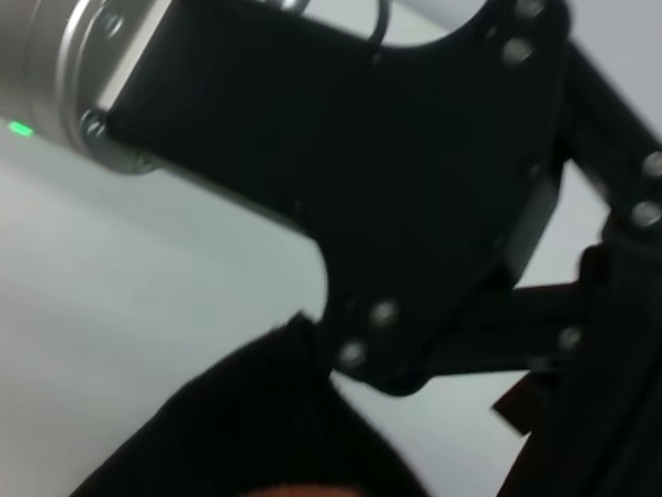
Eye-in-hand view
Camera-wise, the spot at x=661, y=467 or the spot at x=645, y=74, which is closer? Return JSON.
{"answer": "spot at x=661, y=467"}

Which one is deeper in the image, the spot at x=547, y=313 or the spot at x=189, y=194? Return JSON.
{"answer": "spot at x=189, y=194"}

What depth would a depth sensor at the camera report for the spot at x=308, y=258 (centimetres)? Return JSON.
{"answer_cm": 46.2}

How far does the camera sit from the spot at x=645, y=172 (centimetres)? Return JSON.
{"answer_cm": 16.8}

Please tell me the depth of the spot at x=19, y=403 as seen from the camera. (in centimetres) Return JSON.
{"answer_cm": 35.1}

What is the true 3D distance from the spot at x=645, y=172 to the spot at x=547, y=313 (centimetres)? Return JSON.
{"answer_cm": 3.1}

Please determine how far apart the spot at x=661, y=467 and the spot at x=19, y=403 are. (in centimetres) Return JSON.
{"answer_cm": 26.3}

